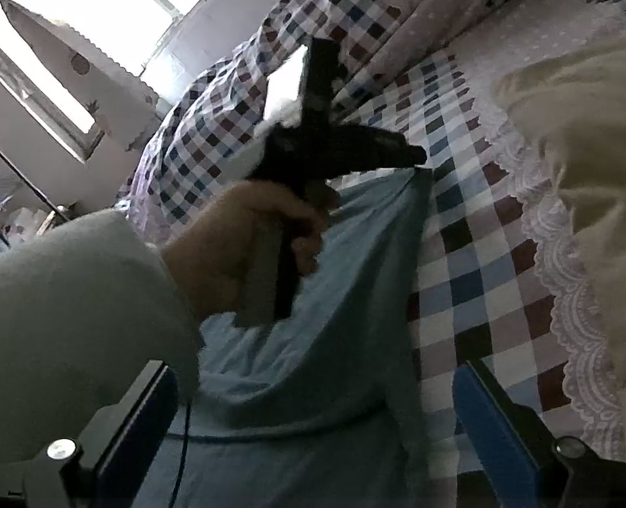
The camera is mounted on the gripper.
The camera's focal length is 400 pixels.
The camera is separated from pixel [485, 222] by 0.28 m.
The camera is separated from pixel [58, 96] by 1.40 m.
The camera is separated from pixel [110, 3] by 1.15 m.
